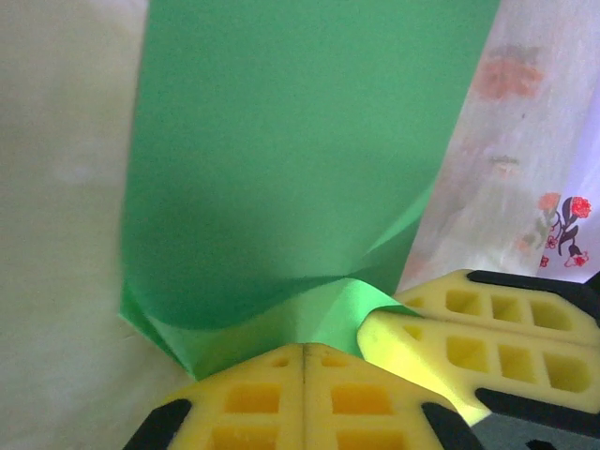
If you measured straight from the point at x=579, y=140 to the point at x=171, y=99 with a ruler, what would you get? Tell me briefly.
Measured point to point, the point at x=579, y=140 and the point at x=171, y=99 are 58.6 centimeters apart.
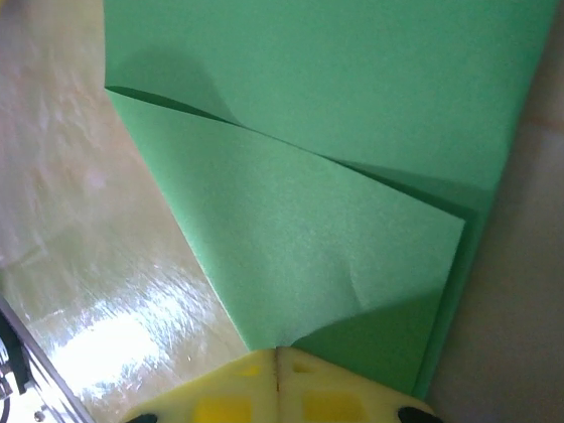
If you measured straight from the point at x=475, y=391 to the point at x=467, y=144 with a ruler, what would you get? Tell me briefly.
Measured point to point, the point at x=475, y=391 and the point at x=467, y=144 are 4.1 centimeters apart.
